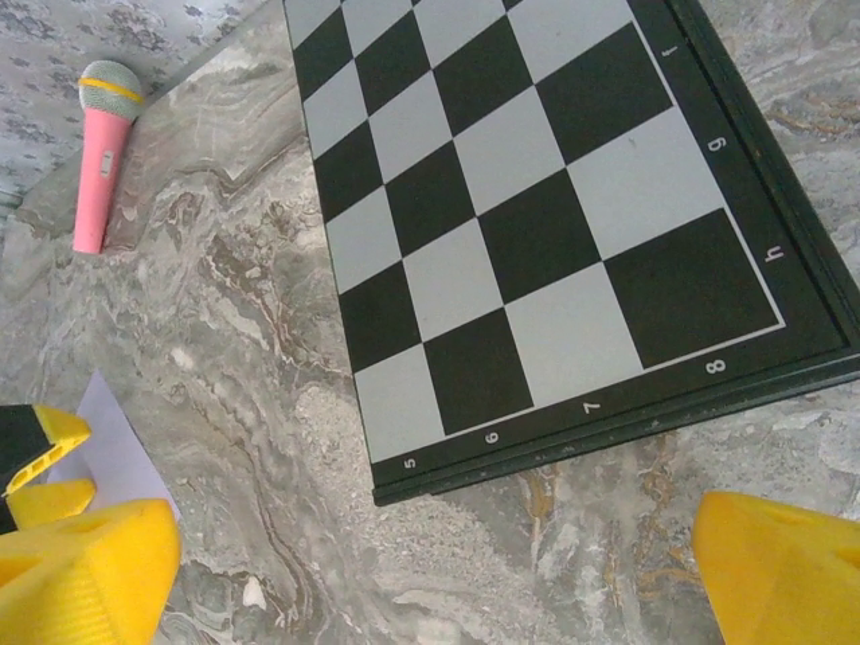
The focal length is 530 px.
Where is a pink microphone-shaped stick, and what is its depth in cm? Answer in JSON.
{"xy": [101, 155], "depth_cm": 48.2}
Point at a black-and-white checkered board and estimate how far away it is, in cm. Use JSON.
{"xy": [539, 202], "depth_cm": 19.6}
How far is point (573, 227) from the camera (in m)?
0.188
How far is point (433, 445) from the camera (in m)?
0.208
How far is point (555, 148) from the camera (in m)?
0.196
